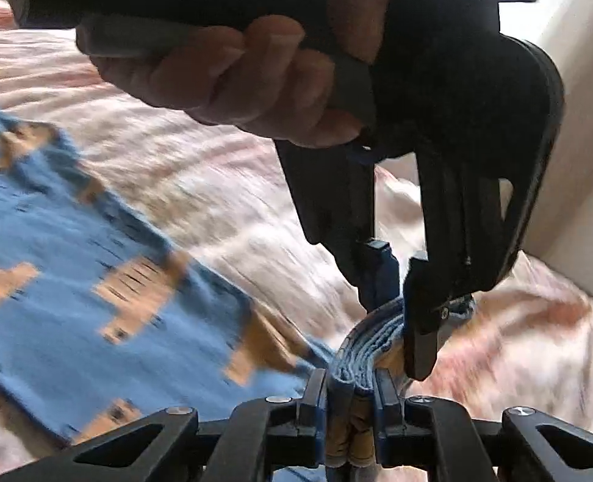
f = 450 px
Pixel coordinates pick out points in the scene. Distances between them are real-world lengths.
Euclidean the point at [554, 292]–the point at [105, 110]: 56.4 cm
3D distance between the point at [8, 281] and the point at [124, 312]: 7.7 cm
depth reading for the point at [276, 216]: 41.0 cm
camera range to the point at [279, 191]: 44.4 cm
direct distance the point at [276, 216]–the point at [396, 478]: 24.3 cm
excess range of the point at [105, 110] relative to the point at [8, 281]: 21.2 cm
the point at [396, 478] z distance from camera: 25.8 cm
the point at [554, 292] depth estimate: 50.3 cm
